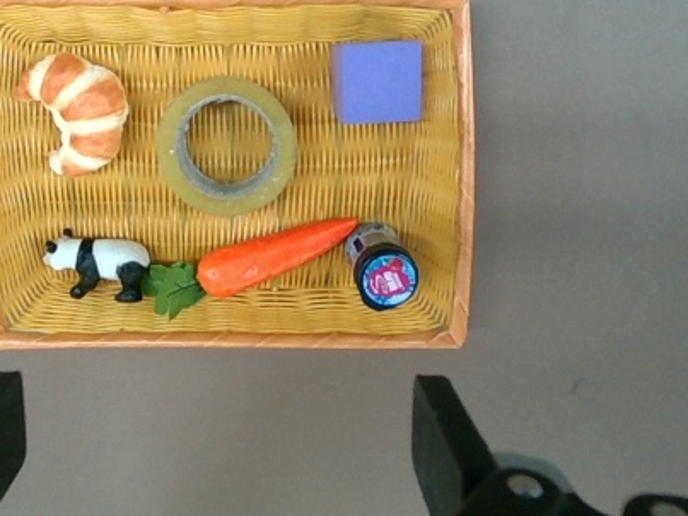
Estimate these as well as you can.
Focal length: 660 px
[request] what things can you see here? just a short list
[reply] basket, croissant, tape roll, block, panda figure, carrot, small jar
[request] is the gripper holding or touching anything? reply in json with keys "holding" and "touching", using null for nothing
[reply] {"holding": null, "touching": null}
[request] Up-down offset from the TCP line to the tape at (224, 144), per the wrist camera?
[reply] 43 millimeters up
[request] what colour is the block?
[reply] purplish blue
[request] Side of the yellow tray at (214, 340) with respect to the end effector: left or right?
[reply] left
